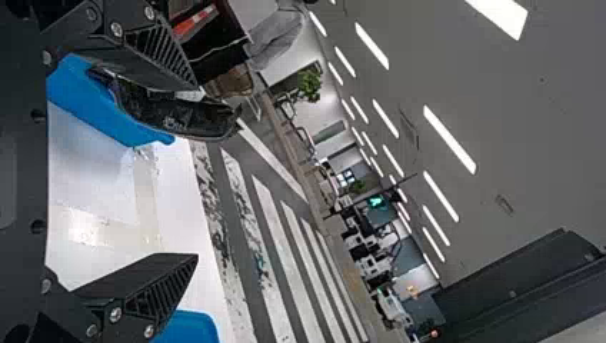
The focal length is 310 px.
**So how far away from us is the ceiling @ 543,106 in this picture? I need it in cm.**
The ceiling @ 543,106 lies at roughly 252.4 centimetres from the camera.

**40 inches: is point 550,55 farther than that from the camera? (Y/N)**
Y

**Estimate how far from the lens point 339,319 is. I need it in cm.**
Point 339,319 lies at roughly 449.8 centimetres from the camera.

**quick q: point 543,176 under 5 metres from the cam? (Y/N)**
Y

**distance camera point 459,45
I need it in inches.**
Point 459,45 is at a depth of 127.0 inches.

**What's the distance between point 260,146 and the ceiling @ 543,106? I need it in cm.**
The real-world distance between point 260,146 and the ceiling @ 543,106 is approximately 416.9 centimetres.

